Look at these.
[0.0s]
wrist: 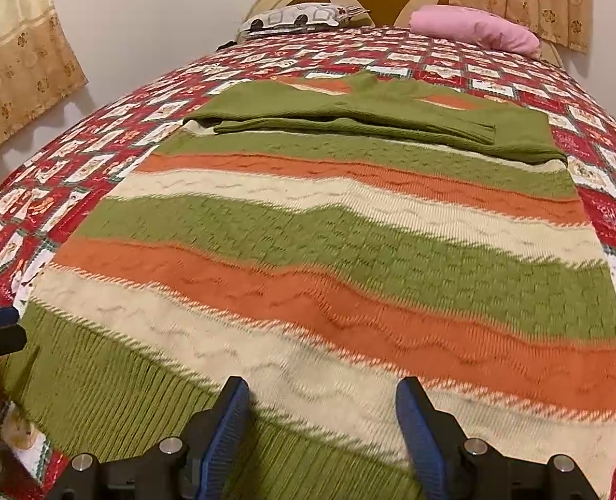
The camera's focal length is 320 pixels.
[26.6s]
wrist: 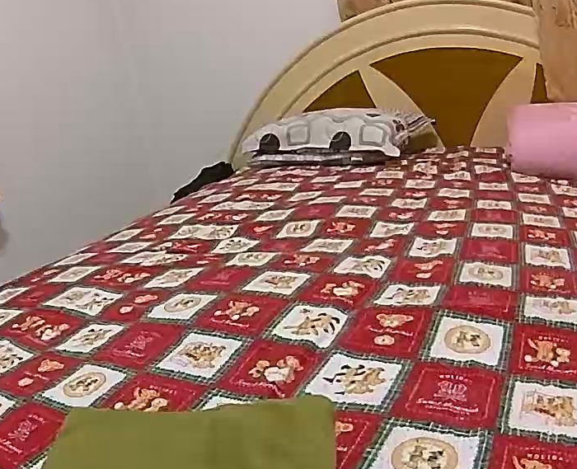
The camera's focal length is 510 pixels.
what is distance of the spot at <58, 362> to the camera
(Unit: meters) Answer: The camera depth at the spot at <58, 362> is 0.564 m.
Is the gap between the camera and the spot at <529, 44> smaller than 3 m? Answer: yep
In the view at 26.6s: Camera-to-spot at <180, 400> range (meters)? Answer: The spot at <180, 400> appears at a camera distance of 0.454 m.
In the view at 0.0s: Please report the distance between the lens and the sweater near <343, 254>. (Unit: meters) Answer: Looking through the camera, the sweater near <343, 254> is about 0.162 m away.
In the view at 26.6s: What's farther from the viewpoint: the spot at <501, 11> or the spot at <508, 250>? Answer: Depth comparison of the spot at <501, 11> and the spot at <508, 250>: the farther is the spot at <501, 11>.
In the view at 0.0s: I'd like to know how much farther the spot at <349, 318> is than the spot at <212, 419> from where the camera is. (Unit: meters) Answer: Behind the spot at <212, 419>, at a greater camera distance, sits the spot at <349, 318>, by 0.056 m.
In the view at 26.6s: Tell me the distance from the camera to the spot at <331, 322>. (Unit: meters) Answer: Measured from the camera, the spot at <331, 322> is 0.575 m away.
